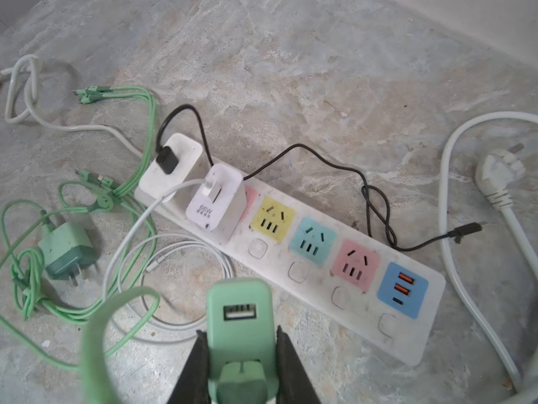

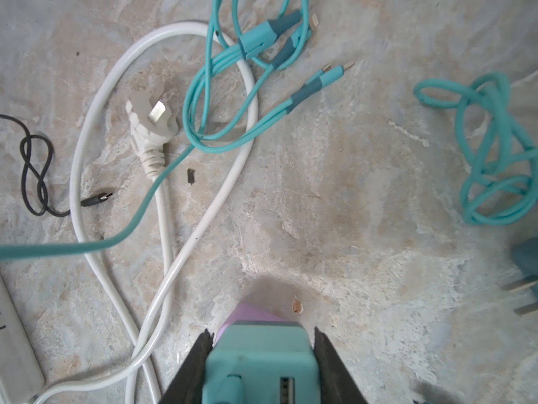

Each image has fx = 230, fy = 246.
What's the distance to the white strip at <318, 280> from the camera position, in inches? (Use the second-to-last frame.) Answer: 8.3 in.
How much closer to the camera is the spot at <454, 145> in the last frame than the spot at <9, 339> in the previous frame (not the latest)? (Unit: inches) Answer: 2.7 in.
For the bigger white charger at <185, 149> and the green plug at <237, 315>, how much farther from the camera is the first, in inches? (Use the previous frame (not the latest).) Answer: 4.1 in.
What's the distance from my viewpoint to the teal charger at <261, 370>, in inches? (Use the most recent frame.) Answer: 2.8 in.
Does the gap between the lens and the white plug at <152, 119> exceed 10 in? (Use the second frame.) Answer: No.
